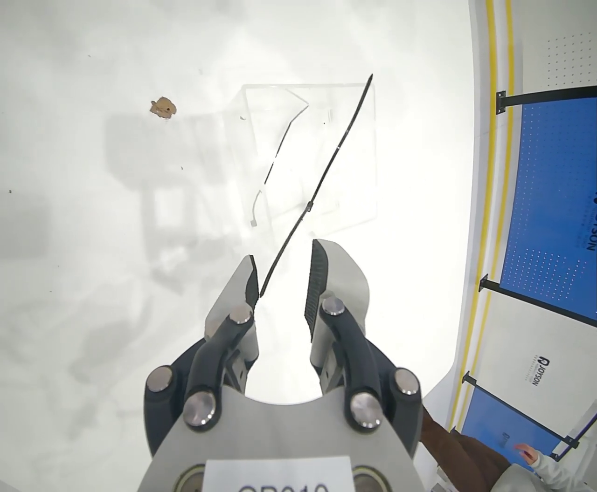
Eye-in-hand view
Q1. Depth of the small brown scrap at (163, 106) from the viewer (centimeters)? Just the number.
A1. 14.3

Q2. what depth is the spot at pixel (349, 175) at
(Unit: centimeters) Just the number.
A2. 23.1

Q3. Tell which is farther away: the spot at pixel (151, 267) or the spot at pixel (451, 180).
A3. spot at pixel (451, 180)

